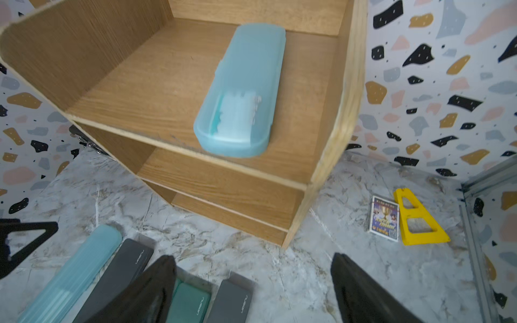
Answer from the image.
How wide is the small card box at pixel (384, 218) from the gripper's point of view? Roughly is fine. Best guess: 0.07 m.
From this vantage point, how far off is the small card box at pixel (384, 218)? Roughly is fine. 0.43 m, roughly.
